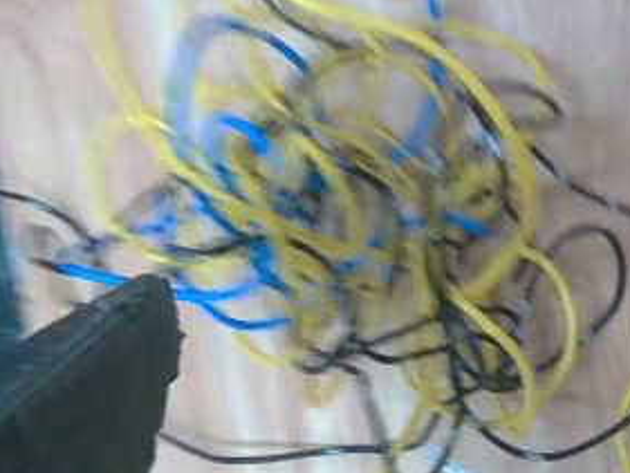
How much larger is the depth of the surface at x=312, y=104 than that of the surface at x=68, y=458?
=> about 9.6cm
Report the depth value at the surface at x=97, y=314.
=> about 12.8cm
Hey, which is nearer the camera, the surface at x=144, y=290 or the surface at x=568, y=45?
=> the surface at x=144, y=290
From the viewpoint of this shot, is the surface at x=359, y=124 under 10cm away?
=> no
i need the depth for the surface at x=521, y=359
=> about 18.9cm
